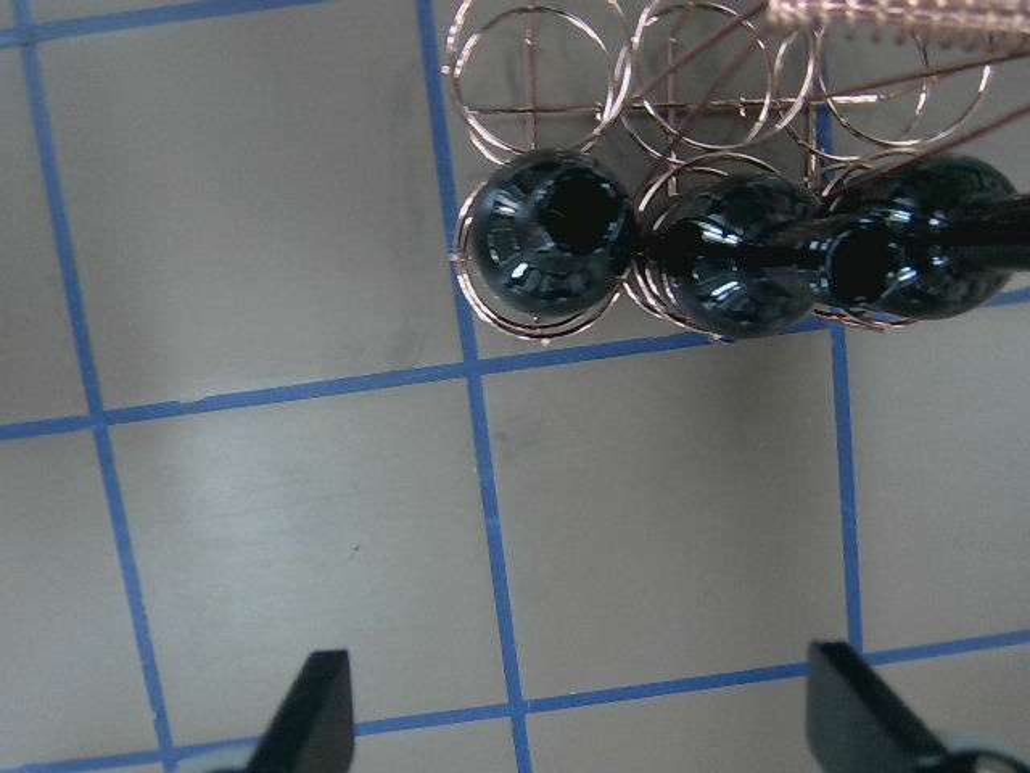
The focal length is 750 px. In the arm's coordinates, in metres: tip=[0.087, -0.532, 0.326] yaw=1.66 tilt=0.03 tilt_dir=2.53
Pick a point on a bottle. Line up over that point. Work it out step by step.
Bottle: at (576, 258)
Going straight down, the gripper lands at: (529, 428)
Offset right in the image ≈ 0.017 m
Offset up in the image ≈ 0.095 m
Image right, in the arm's axes = (cos(yaw), sin(yaw)) = (cos(1.66), sin(1.66)) = (-0.089, 0.996)
Image up, in the arm's axes = (-sin(yaw), cos(yaw)) = (-0.996, -0.089)
Move = offset right · image right + offset up · image up = 0.017 · (-0.089, 0.996) + 0.095 · (-0.996, -0.089) = (-0.096, 0.008) m
Goal = tip + move = (0.087, -0.532) + (-0.096, 0.008) = (-0.009, -0.524) m
Length of the move = √((-0.096)² + 0.008²) = 0.096 m
Lined up to begin with (within 0.02 m)? 0.096 ≥ 0.02, so no
